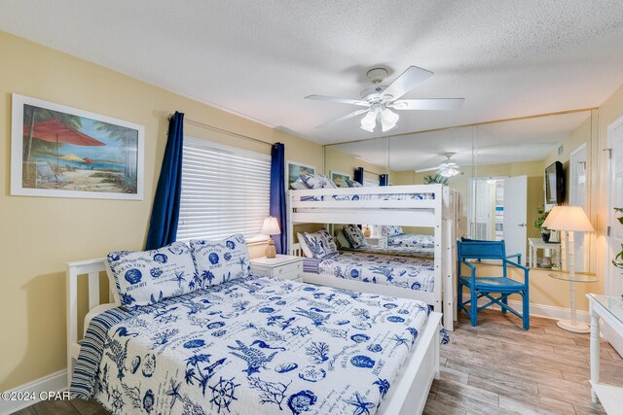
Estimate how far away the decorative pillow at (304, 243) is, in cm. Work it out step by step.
Edges: (297, 232), (310, 257)
True size ≈ 39.6 cm
Size in pixels = sqrt((310 - 297)^2 + (257 - 232)^2) = 28 px
Focal length ≈ 280 px
Depth = focal length * true size / size in pixels = 280 * 39.6 / 28 = 396.0 cm
